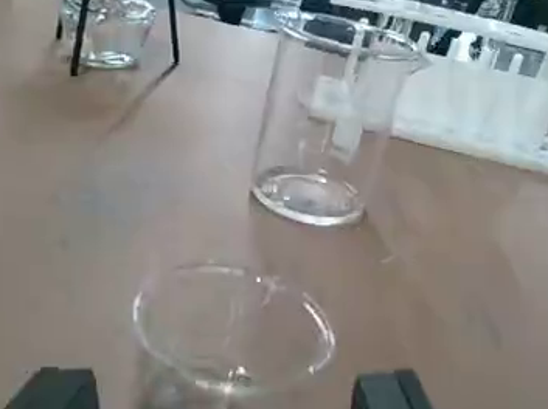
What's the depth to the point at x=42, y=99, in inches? 16.1 in
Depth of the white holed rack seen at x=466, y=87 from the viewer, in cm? 48.6 cm
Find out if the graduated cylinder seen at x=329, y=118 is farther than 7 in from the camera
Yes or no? yes
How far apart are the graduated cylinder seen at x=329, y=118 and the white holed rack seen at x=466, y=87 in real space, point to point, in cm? 23.2 cm
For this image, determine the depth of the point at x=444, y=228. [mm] 354 mm
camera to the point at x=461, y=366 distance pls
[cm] 24.4 cm
